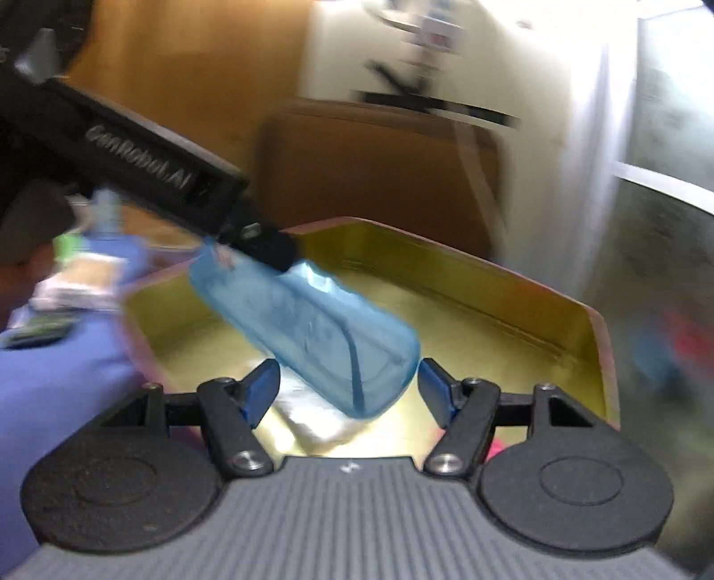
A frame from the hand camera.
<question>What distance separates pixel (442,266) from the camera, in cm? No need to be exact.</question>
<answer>~37 centimeters</answer>
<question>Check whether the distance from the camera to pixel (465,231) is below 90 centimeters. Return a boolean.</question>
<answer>True</answer>
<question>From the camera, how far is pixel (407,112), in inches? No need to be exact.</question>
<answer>~16 inches</answer>
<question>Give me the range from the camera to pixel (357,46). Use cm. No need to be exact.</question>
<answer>~38 centimeters</answer>
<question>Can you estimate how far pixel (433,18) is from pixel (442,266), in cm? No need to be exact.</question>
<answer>~33 centimeters</answer>
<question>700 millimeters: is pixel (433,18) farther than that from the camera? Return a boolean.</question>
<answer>False</answer>
